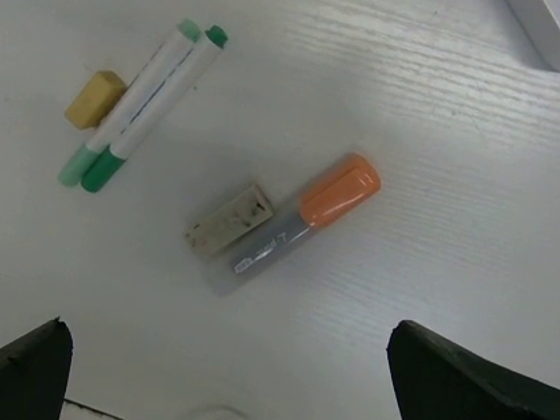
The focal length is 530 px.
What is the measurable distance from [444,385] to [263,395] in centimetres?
25.4

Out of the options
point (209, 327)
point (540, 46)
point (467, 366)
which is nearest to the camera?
point (467, 366)

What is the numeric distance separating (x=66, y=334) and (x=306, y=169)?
0.19 metres

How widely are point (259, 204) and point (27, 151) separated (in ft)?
0.49

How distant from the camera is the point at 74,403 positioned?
36.6cm

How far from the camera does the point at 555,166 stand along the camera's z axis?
0.29 meters

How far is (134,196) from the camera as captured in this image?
320 millimetres

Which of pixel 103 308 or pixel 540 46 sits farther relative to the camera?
pixel 103 308

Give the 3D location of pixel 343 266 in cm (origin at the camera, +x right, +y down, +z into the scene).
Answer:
(3.7, 3.4, 31.6)

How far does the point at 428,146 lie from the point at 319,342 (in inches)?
5.26

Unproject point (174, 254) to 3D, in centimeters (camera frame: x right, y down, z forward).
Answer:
(-6.6, 2.8, 32.7)

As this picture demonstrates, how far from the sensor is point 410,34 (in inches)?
11.09

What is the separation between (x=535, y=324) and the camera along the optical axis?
31.2cm

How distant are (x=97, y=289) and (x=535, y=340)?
271mm

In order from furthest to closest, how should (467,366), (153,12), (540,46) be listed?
(153,12), (540,46), (467,366)

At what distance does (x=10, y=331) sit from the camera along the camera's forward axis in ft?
1.17

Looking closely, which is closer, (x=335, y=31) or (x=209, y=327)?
(x=335, y=31)

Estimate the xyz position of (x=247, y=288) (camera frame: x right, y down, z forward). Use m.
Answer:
(-0.020, 0.049, 0.326)

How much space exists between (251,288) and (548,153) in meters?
0.18

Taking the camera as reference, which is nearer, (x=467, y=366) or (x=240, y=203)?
(x=467, y=366)

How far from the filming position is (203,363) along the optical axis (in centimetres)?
34.4

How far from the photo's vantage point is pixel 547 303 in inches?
12.13

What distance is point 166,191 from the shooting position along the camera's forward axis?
1.040ft
